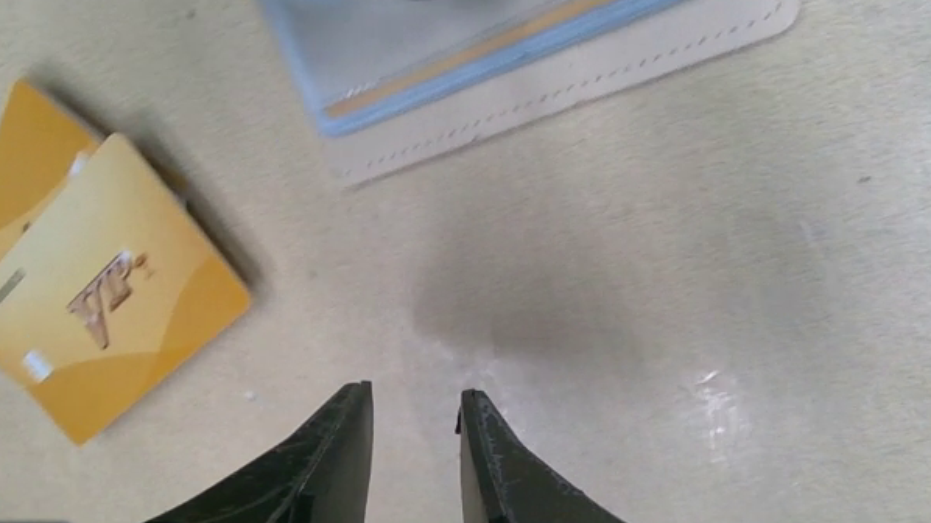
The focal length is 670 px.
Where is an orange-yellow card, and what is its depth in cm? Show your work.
Position in the image: (112, 291)
Edges: (36, 220), (165, 376)
Size in pixels = √((165 - 36)² + (376 - 220)²) = 202 px
Real size ≈ 5.4 cm
Depth = focal length · real size / size in pixels = 670 · 5.4 / 202 = 17.9 cm
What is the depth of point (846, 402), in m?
0.148
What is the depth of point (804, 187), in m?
0.136
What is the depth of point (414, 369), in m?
0.173
